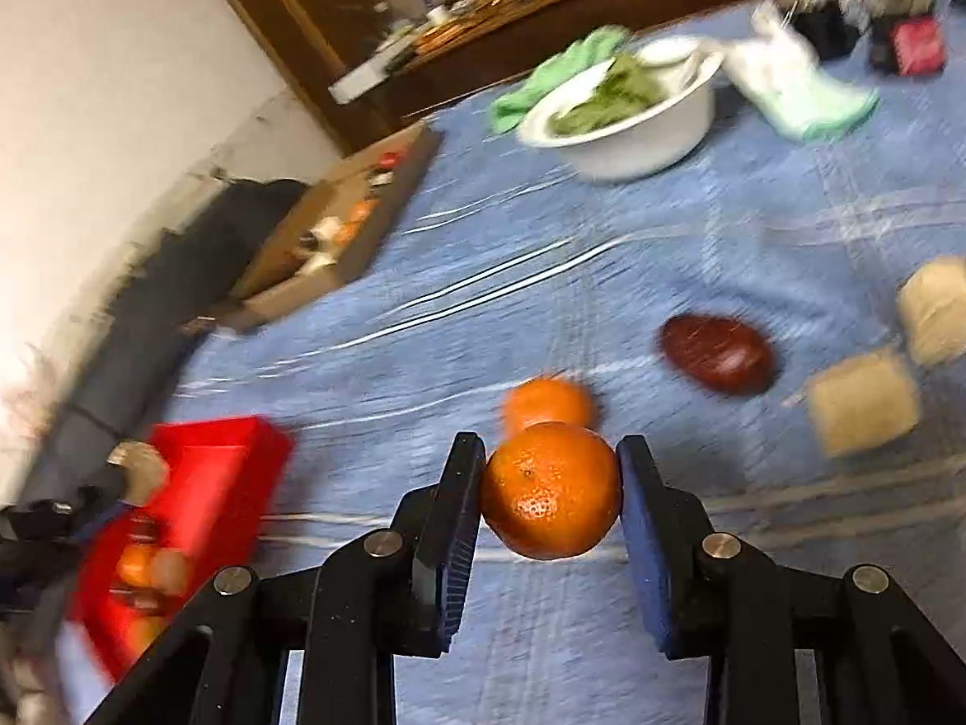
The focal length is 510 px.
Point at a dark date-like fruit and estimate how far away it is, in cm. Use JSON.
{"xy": [718, 353], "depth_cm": 17.1}
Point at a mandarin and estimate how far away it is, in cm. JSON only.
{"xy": [550, 487], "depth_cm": 10.1}
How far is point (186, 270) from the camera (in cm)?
111.0
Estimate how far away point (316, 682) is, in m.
0.047
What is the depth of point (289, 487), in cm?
27.7
